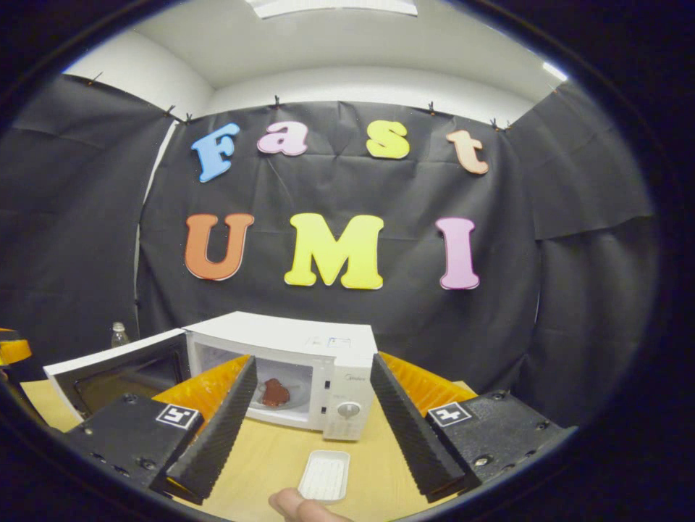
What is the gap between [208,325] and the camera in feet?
1.51

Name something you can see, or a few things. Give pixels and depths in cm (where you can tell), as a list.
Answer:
- microwave [302, 344]: 43.5 cm
- open door [121, 366]: 18.8 cm
- small white tray [325, 475]

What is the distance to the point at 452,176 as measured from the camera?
89.1 cm

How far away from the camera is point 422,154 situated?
3.012 ft

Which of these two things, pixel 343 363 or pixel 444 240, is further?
pixel 444 240

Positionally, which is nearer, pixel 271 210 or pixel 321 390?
pixel 321 390

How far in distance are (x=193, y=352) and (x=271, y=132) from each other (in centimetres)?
107.0

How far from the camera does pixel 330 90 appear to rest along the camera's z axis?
3.437ft

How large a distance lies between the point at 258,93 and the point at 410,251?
1.41 metres

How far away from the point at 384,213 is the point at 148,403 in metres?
0.91

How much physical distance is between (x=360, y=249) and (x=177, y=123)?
4.448ft

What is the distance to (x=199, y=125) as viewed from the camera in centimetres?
90.4

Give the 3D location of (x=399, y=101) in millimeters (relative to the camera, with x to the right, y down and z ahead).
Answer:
(353, -1025, 1016)

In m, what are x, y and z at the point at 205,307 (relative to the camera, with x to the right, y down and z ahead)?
(-0.559, 0.214, 0.783)

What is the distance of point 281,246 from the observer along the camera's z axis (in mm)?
853

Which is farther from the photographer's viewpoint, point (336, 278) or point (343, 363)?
point (336, 278)

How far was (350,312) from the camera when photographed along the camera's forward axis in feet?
2.70

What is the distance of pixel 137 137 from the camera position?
0.66 metres
